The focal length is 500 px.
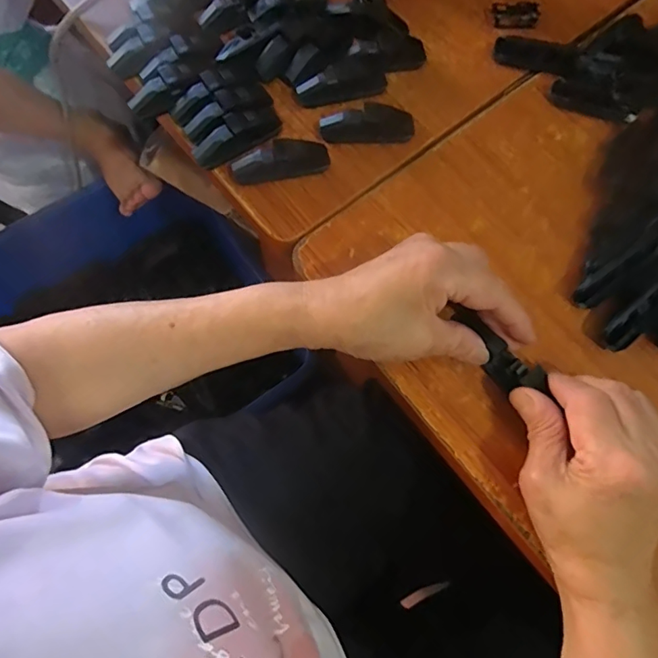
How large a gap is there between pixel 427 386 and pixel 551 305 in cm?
11.4

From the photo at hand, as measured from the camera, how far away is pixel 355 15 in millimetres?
420

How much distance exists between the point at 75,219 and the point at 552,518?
74.0cm

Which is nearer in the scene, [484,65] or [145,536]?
[145,536]

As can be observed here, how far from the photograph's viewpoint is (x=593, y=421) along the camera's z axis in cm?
27.3

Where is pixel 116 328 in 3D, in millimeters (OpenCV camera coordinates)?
(-132, 0, 310)

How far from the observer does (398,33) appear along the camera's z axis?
16.53 inches

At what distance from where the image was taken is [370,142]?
0.402 metres

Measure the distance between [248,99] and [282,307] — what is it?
0.634 feet

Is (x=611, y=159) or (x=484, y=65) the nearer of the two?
(x=611, y=159)

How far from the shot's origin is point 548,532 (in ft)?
0.923

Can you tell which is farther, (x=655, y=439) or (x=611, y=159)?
(x=611, y=159)

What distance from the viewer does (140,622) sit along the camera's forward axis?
0.670ft

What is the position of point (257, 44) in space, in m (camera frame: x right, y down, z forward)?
(-0.059, -0.234, 0.409)

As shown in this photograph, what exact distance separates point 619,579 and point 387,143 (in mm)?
332

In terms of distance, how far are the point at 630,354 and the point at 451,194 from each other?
176 mm

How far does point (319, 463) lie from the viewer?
0.435 meters

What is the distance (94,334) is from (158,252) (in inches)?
21.82

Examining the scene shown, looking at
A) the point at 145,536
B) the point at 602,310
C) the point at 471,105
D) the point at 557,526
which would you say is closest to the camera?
the point at 145,536

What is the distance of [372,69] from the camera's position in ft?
1.358

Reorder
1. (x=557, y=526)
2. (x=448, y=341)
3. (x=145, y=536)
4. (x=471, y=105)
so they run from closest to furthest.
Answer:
(x=145, y=536)
(x=557, y=526)
(x=448, y=341)
(x=471, y=105)

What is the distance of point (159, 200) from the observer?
77.9 cm

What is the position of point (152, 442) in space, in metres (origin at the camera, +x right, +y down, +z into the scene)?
(-0.158, 0.101, 0.447)
